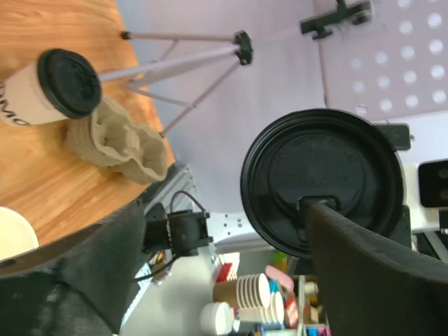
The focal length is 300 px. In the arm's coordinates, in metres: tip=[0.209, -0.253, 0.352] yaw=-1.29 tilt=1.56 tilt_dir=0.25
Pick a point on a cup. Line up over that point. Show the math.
Cup: pixel (50, 94)
Spot straight below the gripper: left of the image
Gap right in the image ≈ 0.007 m
Gap up in the image ≈ 0.207 m
Image right, in the arm's axes = (cos(yaw), sin(yaw)) = (cos(-1.29), sin(-1.29)) = (0.277, -0.961)
Image up, in the arm's axes = (-sin(yaw), cos(yaw)) = (0.961, 0.277)
Move = gap right × image right + gap up × image up = 0.007 × (0.277, -0.961) + 0.207 × (0.961, 0.277) = (0.201, 0.051) m
Target = tip + move = (0.209, -0.253) + (0.201, 0.051) = (0.410, -0.202) m
Length of the move = √(0.201² + 0.051²) = 0.207 m
Lined up before the move (within 0.02 m)? 0.207 ≥ 0.02, so no
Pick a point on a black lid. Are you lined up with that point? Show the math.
Black lid: pixel (320, 157)
Spot straight below the gripper: left of the image
Gap right in the image ≈ 0.038 m
Gap up in the image ≈ 0.045 m
Image right, in the arm's axes = (cos(yaw), sin(yaw)) = (cos(-1.29), sin(-1.29)) = (0.277, -0.961)
Image up, in the arm's axes = (-sin(yaw), cos(yaw)) = (0.961, 0.277)
Move = gap right × image right + gap up × image up = 0.038 × (0.277, -0.961) + 0.045 × (0.961, 0.277) = (0.054, -0.024) m
Target = tip + move = (0.209, -0.253) + (0.054, -0.024) = (0.263, -0.277) m
Length of the move = √(0.054² + (-0.024)²) = 0.059 m
Lined up (within 0.02 m)? 0.059 ≥ 0.02, so no
